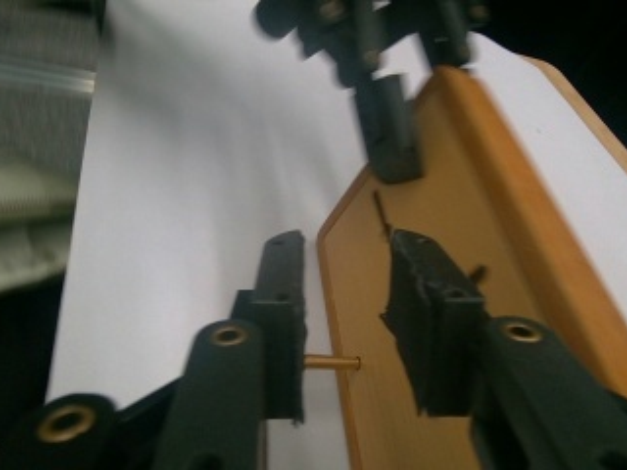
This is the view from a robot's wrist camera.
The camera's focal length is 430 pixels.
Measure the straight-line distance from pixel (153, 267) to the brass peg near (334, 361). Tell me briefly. About 9.6 centimetres, straight-line.
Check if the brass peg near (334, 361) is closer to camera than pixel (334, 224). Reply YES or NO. YES
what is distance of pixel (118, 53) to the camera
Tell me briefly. Pixel (118, 53) sits about 28.4 centimetres away.
